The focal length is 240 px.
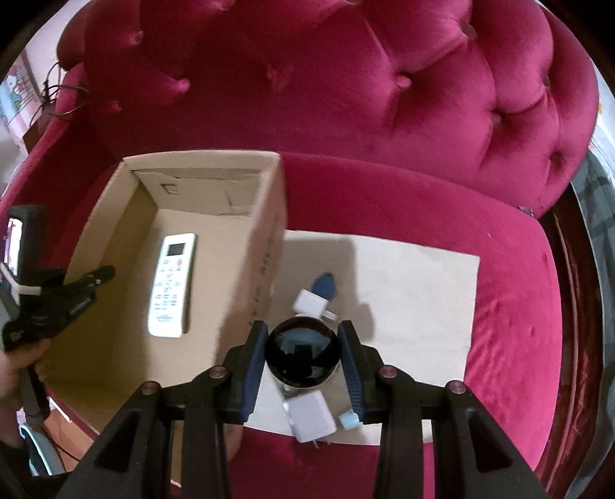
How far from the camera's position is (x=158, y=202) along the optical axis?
30.2 centimetres

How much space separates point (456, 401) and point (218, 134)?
464 millimetres

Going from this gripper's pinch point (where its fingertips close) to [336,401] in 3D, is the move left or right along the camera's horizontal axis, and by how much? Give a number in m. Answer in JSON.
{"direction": "right", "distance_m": 0.035}

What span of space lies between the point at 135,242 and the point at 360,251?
0.308m

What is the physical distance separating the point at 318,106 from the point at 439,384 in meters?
0.413

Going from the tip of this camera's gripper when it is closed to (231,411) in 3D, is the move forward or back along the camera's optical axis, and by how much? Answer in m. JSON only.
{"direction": "back", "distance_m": 0.068}

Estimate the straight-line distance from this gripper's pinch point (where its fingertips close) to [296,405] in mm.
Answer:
130

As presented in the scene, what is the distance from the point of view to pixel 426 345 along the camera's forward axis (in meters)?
0.241

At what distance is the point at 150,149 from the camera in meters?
0.391

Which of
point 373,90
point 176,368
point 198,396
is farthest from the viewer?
point 373,90

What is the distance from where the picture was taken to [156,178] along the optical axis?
248 mm

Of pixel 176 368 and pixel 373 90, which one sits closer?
pixel 176 368

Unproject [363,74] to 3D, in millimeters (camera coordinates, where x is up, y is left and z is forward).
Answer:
(267, -83, 242)

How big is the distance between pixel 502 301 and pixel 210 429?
15.16 inches

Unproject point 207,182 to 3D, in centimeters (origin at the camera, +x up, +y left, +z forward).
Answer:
(9.7, 11.2, 25.0)

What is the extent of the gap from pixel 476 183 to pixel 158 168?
509 millimetres

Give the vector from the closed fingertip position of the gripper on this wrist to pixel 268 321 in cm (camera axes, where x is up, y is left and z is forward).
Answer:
(-2.8, 4.1, 13.1)

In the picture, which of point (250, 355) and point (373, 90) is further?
point (373, 90)

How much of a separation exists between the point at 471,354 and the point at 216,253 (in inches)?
14.23

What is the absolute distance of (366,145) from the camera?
341 mm

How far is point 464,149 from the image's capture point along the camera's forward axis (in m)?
0.293

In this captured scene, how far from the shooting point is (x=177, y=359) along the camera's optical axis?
0.776 ft

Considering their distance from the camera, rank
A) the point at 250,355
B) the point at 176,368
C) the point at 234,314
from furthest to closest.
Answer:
the point at 176,368, the point at 234,314, the point at 250,355

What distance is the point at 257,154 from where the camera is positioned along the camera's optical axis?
19.9 centimetres

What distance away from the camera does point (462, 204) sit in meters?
0.323

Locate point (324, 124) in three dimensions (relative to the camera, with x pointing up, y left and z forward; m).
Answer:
(0.220, -0.033, 0.322)
